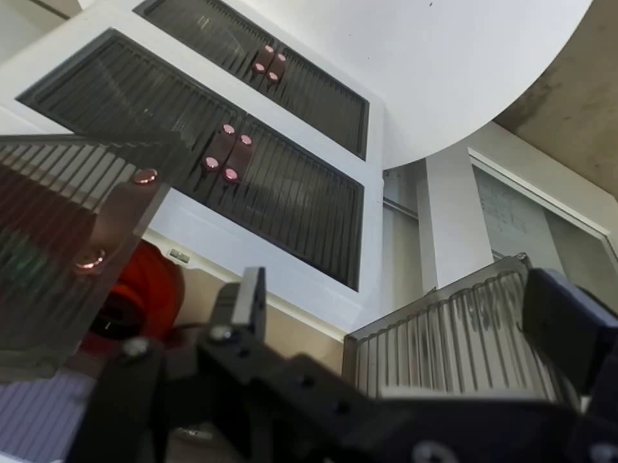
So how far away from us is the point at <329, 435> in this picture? Approximately 7.9 centimeters.
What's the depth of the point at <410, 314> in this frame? Approximately 44.7 centimeters.
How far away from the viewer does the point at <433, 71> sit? Approximately 87.3 centimeters.
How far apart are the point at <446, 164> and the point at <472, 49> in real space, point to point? Approximately 50.0 centimeters.
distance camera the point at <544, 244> Approximately 149.6 centimeters.
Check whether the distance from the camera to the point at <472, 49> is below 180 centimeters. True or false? True.
